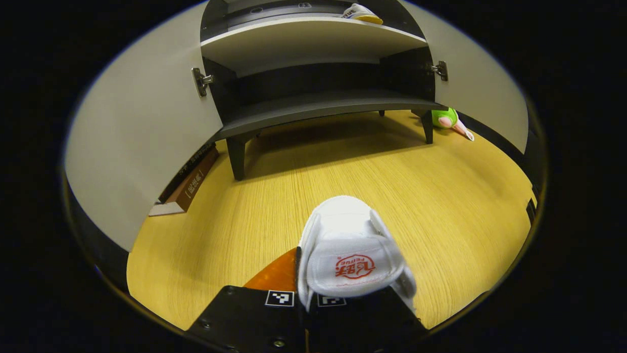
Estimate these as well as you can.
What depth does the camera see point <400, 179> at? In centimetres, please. Around 23.7 centimetres.
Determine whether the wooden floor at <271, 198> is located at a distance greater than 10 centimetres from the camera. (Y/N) Y
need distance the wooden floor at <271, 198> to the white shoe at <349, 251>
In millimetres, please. My estimate is 182 millimetres.
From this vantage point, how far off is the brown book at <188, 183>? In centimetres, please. The camera is 27.8 centimetres from the brown book at <188, 183>.
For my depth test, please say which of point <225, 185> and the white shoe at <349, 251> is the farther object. The farther one is point <225, 185>.
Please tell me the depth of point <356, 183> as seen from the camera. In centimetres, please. It's roughly 25.0 centimetres from the lens.
